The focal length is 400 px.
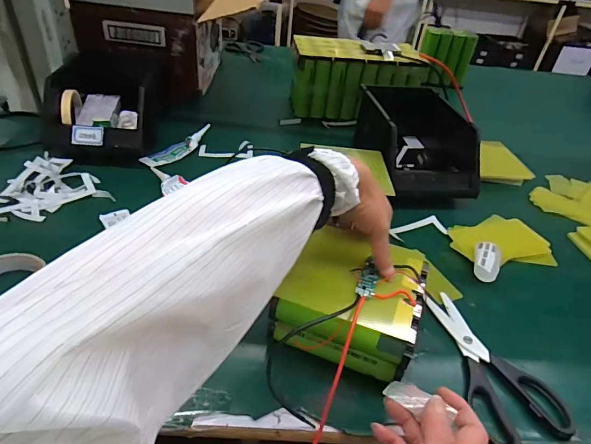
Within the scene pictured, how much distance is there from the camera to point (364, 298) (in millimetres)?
400

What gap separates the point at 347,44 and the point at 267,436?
0.78m

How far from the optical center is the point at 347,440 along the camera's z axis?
0.37m

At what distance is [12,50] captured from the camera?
717mm

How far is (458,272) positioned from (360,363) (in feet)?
0.75

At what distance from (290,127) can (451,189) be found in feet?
1.23

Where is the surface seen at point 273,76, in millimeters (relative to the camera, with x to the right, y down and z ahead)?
(-60, -402, 1116)

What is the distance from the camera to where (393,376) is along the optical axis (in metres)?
0.39

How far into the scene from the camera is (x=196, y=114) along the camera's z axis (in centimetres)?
91.9

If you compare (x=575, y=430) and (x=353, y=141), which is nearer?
(x=575, y=430)

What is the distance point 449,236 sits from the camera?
60.4 cm

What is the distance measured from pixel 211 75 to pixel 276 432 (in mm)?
872

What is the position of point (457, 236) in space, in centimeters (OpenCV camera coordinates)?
(24.0, 2.1, 59.9)

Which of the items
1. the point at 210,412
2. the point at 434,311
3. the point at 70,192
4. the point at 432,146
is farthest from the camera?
the point at 432,146

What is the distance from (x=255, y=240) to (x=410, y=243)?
1.247ft

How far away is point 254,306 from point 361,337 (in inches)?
5.61

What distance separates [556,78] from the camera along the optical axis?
4.708 feet

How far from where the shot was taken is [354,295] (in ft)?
1.33

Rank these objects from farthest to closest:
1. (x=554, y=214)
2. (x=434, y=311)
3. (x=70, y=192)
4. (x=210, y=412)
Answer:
(x=554, y=214) → (x=70, y=192) → (x=434, y=311) → (x=210, y=412)

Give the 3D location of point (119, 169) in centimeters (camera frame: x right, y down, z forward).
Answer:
(-29.0, -8.6, 66.3)

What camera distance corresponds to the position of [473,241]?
0.58m

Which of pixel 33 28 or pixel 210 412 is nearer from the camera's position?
pixel 210 412

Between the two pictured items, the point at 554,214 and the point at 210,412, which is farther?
the point at 554,214
